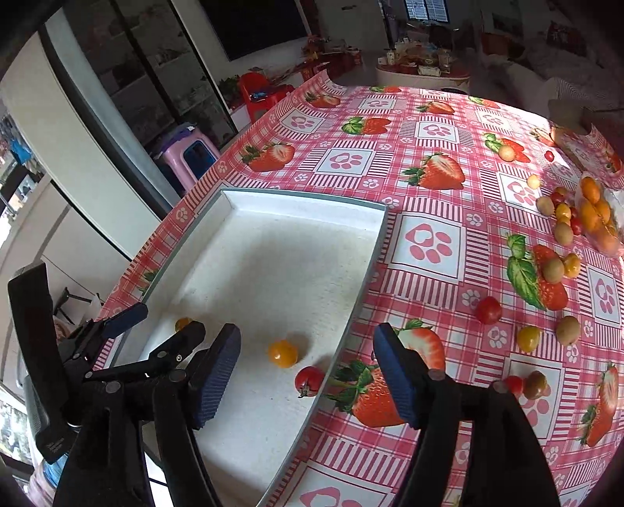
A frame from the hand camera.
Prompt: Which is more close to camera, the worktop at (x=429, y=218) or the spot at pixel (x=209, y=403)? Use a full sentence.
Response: Looking at the worktop at (x=429, y=218) and the spot at pixel (x=209, y=403), the camera sits closer to the spot at pixel (x=209, y=403).

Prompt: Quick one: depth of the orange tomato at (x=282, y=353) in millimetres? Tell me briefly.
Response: The orange tomato at (x=282, y=353) sits 166 millimeters from the camera.

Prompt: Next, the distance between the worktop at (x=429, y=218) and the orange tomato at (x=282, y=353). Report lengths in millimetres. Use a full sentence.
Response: The distance from the worktop at (x=429, y=218) to the orange tomato at (x=282, y=353) is 189 millimeters.

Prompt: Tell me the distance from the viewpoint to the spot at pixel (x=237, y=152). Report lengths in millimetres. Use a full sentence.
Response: The spot at pixel (x=237, y=152) is at a depth of 328 millimeters.

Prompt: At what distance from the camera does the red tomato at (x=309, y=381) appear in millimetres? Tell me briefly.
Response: The red tomato at (x=309, y=381) sits 148 millimeters from the camera.

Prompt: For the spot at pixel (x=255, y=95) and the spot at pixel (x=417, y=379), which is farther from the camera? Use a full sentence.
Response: Comparing the spot at pixel (x=417, y=379) and the spot at pixel (x=255, y=95), the more distant object is the spot at pixel (x=255, y=95).

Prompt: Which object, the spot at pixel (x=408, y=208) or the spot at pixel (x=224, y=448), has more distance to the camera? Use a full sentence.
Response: From the camera's viewpoint, the farther of the spot at pixel (x=408, y=208) and the spot at pixel (x=224, y=448) is the spot at pixel (x=408, y=208).

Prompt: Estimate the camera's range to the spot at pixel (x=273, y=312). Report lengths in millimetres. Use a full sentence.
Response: The spot at pixel (x=273, y=312) appears at a camera distance of 207 millimeters.

